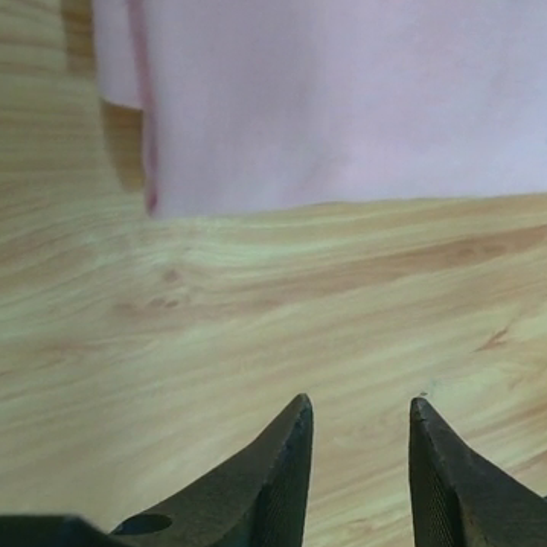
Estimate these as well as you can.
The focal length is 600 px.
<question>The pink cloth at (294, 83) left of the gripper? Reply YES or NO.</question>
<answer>YES</answer>
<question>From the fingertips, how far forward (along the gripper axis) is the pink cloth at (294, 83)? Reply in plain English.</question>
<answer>To be level with the pink cloth at (294, 83), the gripper must still advance 3.5 inches.</answer>
